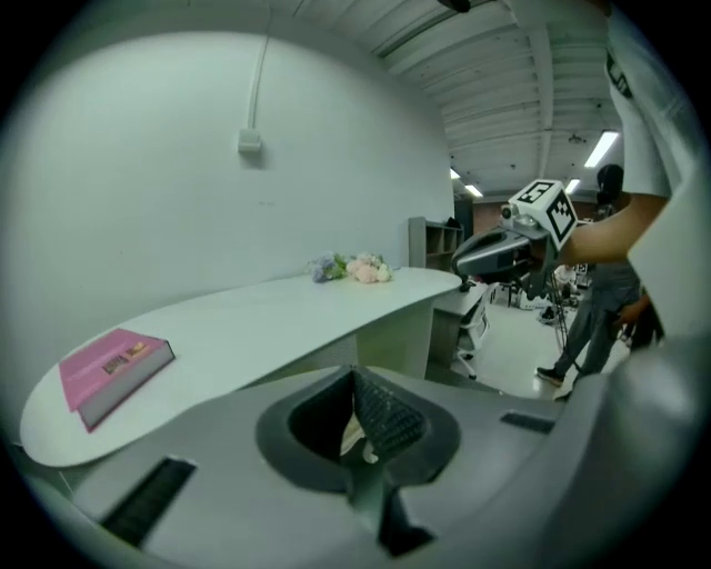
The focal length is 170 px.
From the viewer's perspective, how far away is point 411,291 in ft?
1.28

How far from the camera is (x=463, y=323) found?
1.01m

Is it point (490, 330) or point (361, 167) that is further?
point (490, 330)

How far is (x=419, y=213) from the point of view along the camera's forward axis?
1200mm

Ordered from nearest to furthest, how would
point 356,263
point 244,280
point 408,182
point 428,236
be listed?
1. point 356,263
2. point 244,280
3. point 408,182
4. point 428,236

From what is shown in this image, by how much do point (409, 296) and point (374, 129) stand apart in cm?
109.3

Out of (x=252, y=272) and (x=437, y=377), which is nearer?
(x=252, y=272)

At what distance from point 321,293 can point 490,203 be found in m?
6.57

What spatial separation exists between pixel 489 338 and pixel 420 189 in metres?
1.83

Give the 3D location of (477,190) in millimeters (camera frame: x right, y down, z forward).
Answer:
(3283, -2471, 3532)

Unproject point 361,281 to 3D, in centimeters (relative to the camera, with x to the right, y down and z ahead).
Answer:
(2.4, -0.5, 50.7)

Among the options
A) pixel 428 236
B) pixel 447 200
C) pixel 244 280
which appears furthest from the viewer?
pixel 447 200

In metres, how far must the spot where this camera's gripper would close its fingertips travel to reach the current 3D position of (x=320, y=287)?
0.41

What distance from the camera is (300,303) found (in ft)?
1.21

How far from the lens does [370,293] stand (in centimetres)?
40.1

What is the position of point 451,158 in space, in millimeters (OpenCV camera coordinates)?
(1978, -2531, 2640)

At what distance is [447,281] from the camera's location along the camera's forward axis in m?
0.45

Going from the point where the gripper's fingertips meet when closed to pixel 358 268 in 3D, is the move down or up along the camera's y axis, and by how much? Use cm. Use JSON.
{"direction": "up", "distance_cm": 9.9}

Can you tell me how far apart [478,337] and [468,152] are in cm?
341.3

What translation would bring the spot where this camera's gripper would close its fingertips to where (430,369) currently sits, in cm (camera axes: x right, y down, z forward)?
(50.4, 52.5, 88.1)

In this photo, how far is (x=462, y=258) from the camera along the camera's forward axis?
19.6 centimetres

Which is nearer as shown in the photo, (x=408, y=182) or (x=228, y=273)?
(x=228, y=273)

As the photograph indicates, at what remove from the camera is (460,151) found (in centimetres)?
234.9

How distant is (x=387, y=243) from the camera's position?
1.03 m

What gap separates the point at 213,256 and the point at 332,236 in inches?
20.32

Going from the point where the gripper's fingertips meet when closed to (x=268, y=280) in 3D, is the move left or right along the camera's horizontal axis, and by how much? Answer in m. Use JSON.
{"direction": "left", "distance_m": 0.359}

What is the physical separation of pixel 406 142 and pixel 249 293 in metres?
1.40
